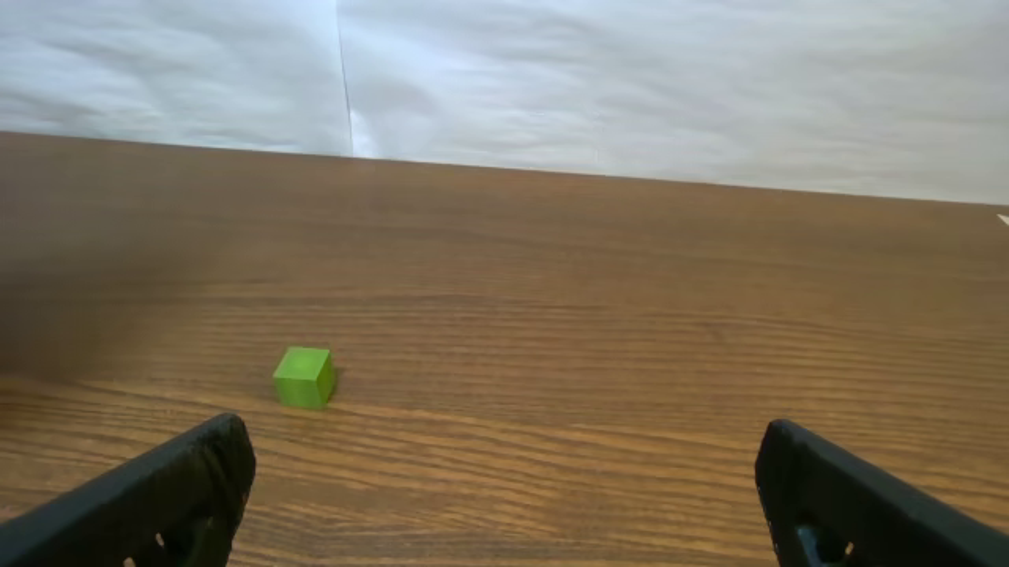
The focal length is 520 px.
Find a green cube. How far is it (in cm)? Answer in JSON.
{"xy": [303, 375], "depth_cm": 31.2}
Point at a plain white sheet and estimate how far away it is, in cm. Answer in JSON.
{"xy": [174, 71], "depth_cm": 60.7}
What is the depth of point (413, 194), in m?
0.57
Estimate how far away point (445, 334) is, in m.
0.39
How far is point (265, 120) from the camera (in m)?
0.63
